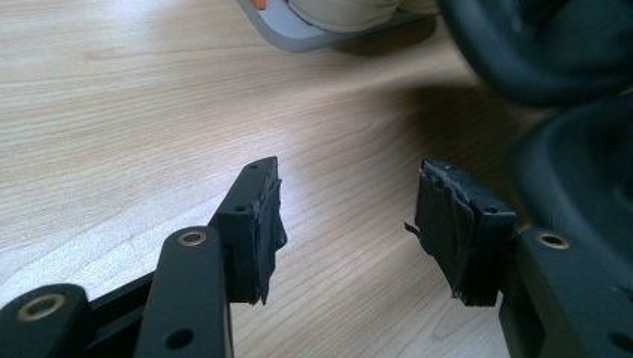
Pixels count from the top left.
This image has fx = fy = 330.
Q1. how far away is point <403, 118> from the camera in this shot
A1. Roughly 24.0 cm.

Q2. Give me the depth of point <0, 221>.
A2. The depth is 13.2 cm.

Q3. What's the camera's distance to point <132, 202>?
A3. The depth is 15.2 cm.

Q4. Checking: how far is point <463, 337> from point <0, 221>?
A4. That's roughly 23.0 cm.

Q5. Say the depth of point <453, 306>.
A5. Somewhere near 18.8 cm.

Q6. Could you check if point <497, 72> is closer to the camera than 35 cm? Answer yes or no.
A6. Yes

